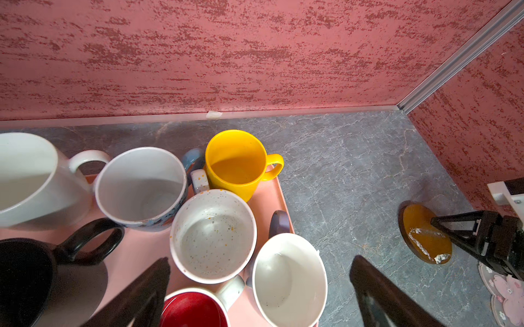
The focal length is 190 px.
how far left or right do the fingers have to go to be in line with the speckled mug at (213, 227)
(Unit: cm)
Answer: 6.6 to the left
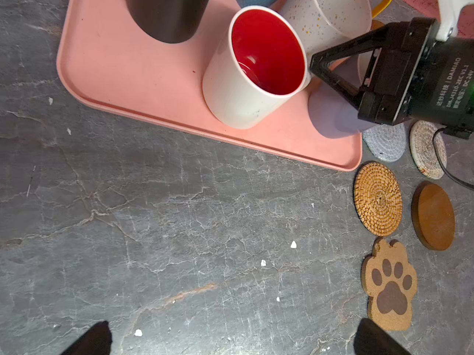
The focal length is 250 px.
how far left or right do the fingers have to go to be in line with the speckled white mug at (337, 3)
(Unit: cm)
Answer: 13.1 to the right
